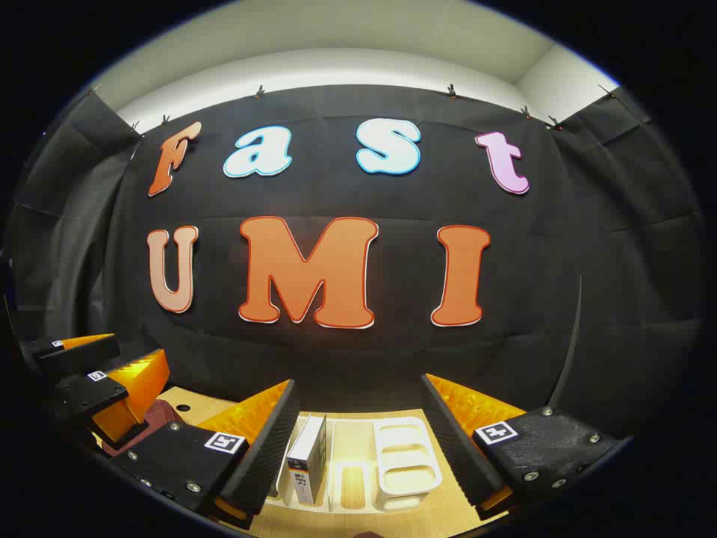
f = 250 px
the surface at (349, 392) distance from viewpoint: 618 mm
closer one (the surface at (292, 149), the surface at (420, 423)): the surface at (420, 423)
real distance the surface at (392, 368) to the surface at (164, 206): 921 mm
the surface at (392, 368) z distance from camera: 602 mm
